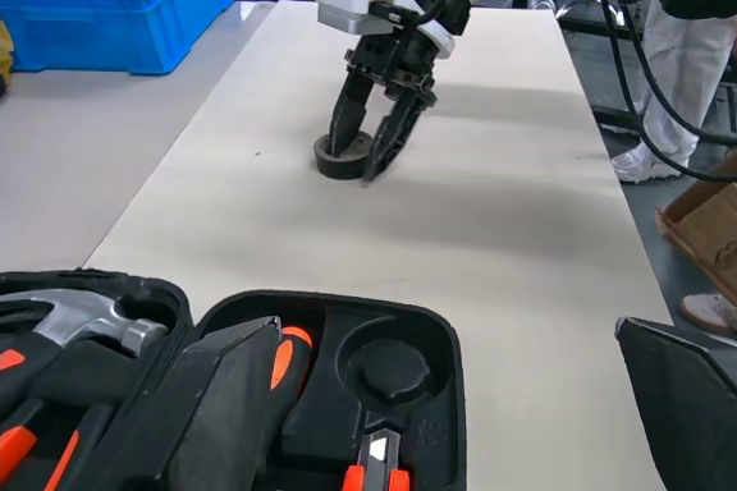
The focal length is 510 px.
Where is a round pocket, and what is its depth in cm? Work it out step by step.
Position in the image: (390, 372)
Endpoints: (339, 363), (448, 363)
Apparent size = 448 - 339 = 109 px
Actual size ≈ 5.5 cm
Distance from the camera = focal length · actual size / apparent size = 510 · 5.5 / 109 = 25.7 cm
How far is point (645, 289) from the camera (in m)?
0.32
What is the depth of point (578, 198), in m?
0.39
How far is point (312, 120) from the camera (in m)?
0.46
